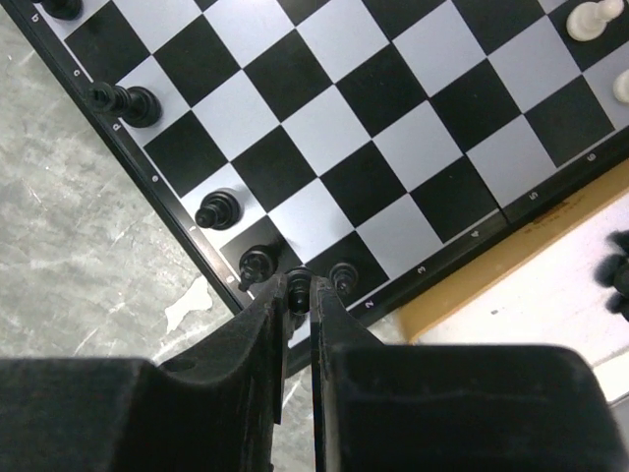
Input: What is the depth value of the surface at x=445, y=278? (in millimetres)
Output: 215 millimetres
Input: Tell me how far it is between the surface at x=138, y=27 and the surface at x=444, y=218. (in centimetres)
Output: 17.5 centimetres
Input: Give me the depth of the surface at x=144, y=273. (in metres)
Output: 0.242 metres
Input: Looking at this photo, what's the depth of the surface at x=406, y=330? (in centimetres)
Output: 20.6 centimetres
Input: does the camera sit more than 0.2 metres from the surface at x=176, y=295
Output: yes
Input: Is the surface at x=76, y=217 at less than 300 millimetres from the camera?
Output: yes
